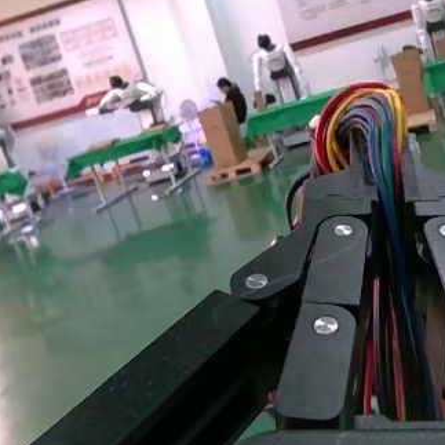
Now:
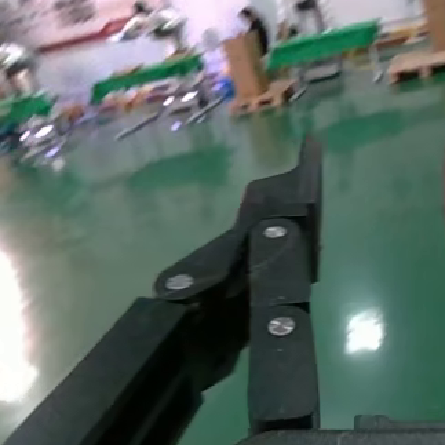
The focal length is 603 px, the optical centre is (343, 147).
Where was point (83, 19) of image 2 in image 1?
[60, 95]
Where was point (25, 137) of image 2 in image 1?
out of view
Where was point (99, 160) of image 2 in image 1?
[76, 236]
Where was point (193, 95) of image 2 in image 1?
[171, 166]
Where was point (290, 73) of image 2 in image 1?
[267, 141]
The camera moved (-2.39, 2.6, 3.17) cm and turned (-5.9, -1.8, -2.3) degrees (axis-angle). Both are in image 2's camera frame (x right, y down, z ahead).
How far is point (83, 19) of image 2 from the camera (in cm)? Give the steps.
Same point in image 1: (60, 95)
Lens distortion: small
Without the rotation = (60, 95) rotated by (5.9, 1.8, 2.3) degrees = (82, 22)
Parallax in y = 22 − 19 = 3 px, too small to triangulate
Depth by eye ≈ 894.6 cm
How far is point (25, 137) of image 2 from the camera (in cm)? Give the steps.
Same point in image 1: out of view, so can't triangulate
Depth by eye ≈ 714.2 cm
